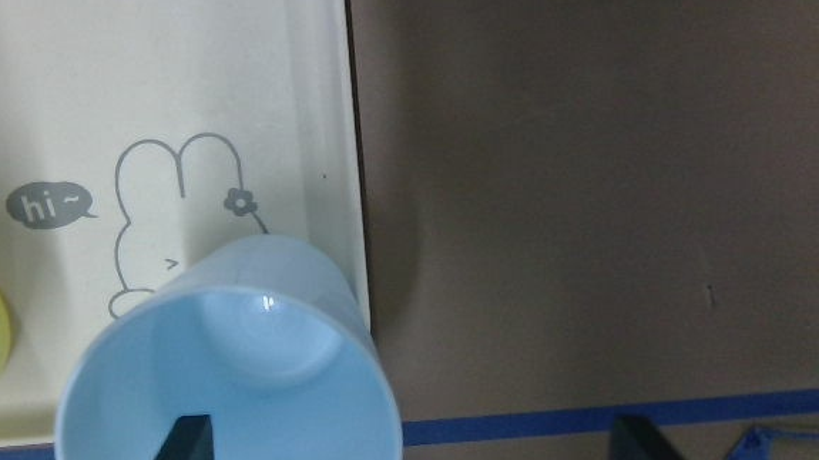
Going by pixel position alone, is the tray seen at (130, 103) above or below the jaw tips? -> Above.
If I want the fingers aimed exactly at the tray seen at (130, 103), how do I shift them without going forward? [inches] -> left: 3.5; up: 3.1
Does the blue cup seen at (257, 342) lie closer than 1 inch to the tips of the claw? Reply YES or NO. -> NO.
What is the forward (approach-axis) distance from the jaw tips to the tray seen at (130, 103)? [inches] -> 2.5
